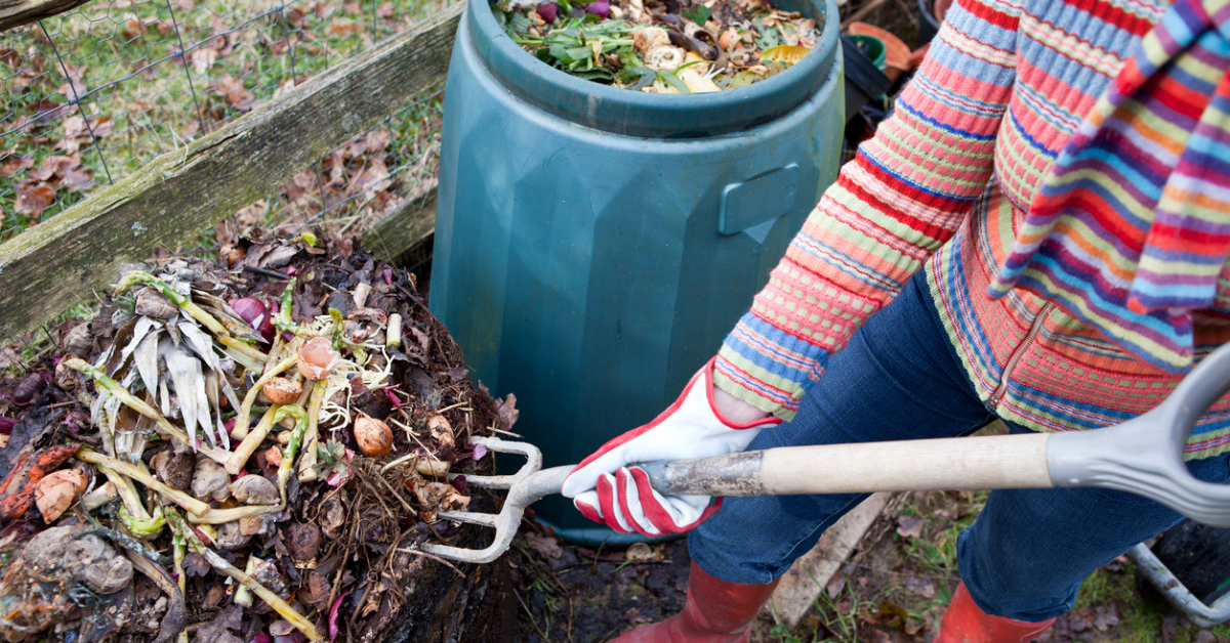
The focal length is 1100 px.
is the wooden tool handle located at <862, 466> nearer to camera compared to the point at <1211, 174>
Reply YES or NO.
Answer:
NO.
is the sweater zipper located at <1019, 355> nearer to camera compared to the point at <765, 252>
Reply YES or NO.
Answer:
YES.
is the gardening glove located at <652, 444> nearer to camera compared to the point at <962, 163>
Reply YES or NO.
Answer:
NO.
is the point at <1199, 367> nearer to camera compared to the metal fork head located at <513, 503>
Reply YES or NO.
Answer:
YES.
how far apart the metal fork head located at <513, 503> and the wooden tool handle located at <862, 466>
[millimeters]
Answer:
As the crow flies, the metal fork head located at <513, 503> to the wooden tool handle located at <862, 466> is 387 millimeters.
